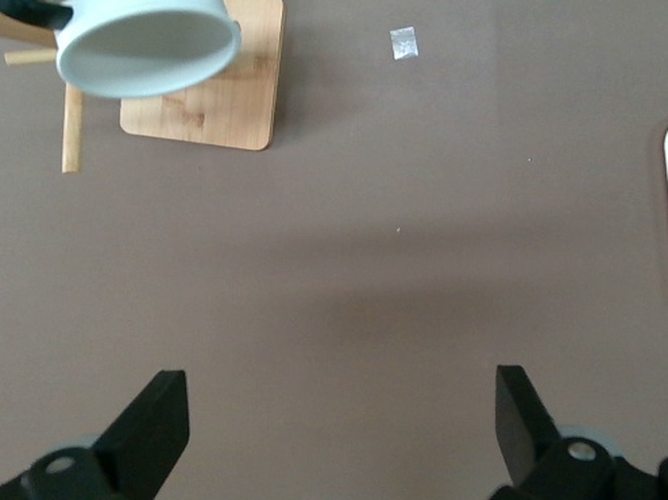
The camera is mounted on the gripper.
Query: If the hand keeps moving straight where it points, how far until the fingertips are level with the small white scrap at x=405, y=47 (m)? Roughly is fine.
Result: Still 0.39m.
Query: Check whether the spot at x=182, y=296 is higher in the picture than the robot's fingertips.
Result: Yes.
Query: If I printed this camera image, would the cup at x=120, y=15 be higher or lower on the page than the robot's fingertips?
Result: In the camera image, the cup at x=120, y=15 appears higher than the robot's fingertips.
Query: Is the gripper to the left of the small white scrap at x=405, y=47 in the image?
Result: Yes.
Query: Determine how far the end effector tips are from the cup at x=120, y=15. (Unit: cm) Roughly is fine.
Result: Something like 18cm.
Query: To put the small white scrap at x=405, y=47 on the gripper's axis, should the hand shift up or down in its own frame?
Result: You'd move up.
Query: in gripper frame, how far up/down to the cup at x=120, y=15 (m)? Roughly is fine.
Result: Shift 0.13m up.
